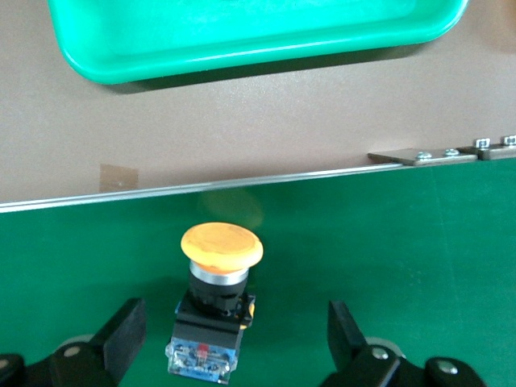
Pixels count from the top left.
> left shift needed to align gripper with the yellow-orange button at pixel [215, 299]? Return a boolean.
true
